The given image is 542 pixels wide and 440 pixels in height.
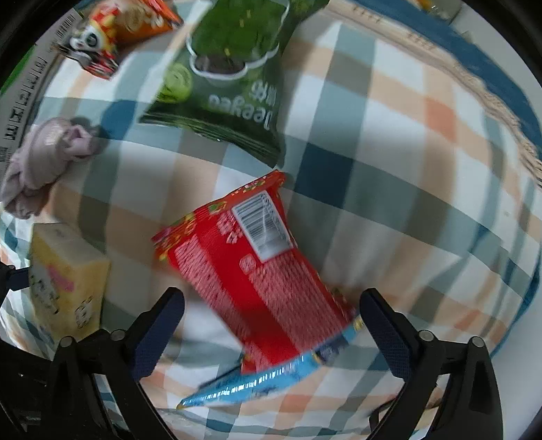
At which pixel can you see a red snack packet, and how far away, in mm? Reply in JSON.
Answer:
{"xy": [259, 270], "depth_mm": 103}

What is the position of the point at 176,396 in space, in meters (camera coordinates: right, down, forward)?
(-0.094, 0.173, 0.142)

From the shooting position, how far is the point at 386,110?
4.24 inches

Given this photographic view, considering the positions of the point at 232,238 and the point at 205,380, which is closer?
the point at 232,238

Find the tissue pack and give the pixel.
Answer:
(64,280)

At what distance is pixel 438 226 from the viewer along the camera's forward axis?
116 mm

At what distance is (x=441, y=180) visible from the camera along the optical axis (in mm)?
109

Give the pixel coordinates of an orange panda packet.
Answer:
[123,31]

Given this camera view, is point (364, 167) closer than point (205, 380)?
Yes

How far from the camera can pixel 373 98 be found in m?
0.108

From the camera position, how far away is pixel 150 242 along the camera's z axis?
12.1cm

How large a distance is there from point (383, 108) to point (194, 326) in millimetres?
190

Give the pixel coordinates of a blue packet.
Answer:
(266, 378)

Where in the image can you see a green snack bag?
(231, 76)

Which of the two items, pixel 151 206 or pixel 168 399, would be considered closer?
pixel 151 206

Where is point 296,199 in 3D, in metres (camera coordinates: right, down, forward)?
(0.014, -0.012, 0.118)

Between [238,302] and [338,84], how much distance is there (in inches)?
5.46

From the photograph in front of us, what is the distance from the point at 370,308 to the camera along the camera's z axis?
9.6 centimetres

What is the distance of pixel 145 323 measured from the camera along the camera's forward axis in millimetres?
69

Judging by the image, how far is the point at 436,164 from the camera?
108 mm

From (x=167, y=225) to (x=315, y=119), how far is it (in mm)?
108

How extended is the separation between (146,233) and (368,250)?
0.140 m
